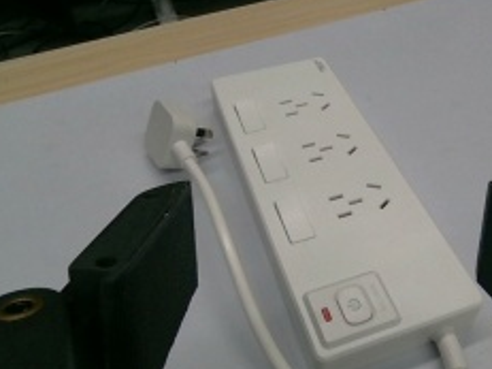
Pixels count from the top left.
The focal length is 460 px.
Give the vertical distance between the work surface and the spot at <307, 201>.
Around 1.0 in.
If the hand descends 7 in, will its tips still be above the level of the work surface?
No.
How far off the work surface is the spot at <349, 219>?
Around 1.0 in.
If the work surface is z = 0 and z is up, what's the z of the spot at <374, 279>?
Around 1.0 in.
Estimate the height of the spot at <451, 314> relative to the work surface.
Around 0.9 in.
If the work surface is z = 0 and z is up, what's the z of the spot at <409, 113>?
Around 0.0 in.
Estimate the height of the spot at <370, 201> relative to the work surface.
Around 1.0 in.
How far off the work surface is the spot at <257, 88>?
Around 0.9 in.
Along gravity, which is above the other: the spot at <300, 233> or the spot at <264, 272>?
The spot at <300, 233>.
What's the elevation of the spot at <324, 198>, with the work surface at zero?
Around 1.0 in.
